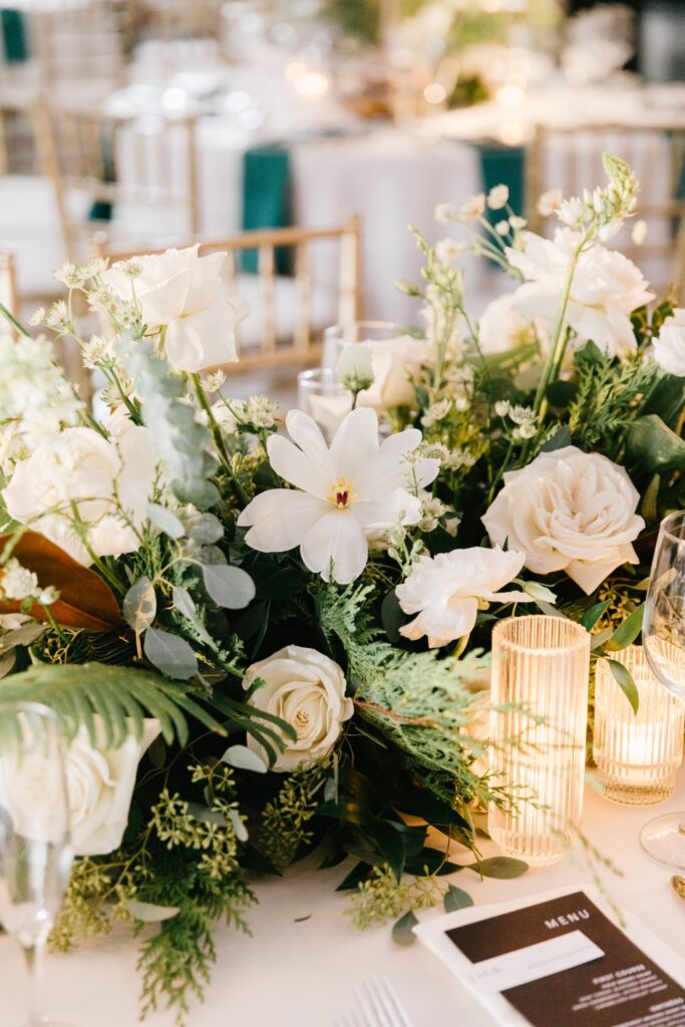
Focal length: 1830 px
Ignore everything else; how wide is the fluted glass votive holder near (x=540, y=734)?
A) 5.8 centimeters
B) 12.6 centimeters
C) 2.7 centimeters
A
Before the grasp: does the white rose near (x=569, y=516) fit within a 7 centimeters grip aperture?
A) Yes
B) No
B
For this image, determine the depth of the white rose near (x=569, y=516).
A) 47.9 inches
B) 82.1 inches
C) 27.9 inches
A
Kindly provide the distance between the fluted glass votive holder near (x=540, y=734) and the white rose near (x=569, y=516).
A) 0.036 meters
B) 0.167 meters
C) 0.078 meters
B
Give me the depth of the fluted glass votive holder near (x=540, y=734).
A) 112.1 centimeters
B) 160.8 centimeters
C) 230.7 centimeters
A
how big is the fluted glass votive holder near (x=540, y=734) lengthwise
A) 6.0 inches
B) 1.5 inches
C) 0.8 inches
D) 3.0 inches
A
